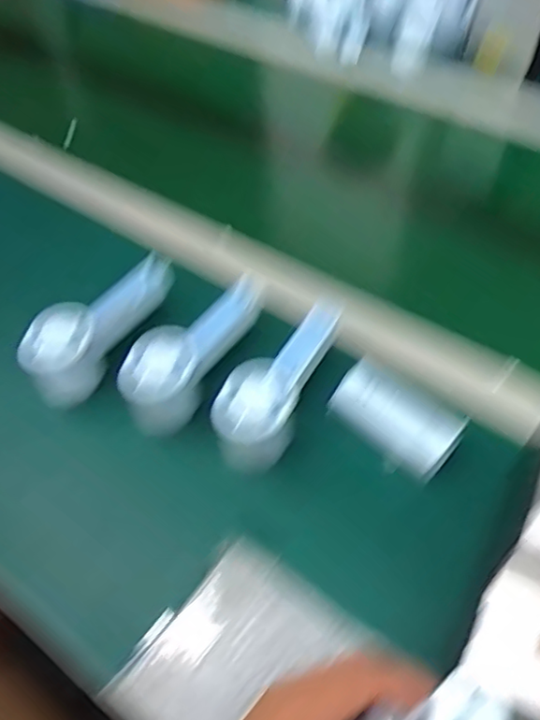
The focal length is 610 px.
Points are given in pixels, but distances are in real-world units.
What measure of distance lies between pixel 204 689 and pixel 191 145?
124.8 cm

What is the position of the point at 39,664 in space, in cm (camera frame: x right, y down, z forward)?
(-35.4, 46.9, 92.9)

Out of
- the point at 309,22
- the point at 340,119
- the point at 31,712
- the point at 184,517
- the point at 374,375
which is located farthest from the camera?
the point at 340,119

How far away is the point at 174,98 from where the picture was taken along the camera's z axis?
4.199 ft

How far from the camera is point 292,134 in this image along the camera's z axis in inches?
61.91

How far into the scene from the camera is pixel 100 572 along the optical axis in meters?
0.63

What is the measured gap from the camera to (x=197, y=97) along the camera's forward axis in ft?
4.32

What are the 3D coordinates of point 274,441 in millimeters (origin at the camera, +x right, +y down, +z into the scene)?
(4, 66, 492)

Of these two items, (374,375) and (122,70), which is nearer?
(374,375)

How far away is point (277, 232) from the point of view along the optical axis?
184.3 centimetres

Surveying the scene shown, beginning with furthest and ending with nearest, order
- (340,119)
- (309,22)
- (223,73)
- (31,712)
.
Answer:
(340,119) → (223,73) → (309,22) → (31,712)

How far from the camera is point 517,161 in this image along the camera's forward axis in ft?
3.01

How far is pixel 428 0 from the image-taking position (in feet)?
3.10

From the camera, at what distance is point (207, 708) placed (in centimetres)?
38.9

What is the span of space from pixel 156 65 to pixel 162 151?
7.76 inches

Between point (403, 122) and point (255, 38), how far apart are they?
0.54 m

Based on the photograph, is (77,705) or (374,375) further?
(77,705)

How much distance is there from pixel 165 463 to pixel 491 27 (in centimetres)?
75.7

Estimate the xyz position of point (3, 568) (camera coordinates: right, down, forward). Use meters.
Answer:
(-0.256, 0.200, 0.582)

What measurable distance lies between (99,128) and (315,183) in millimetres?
700

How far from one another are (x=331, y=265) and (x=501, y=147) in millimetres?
1112

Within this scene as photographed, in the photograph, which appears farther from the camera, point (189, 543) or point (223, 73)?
point (223, 73)

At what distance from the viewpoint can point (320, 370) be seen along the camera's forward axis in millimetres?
548
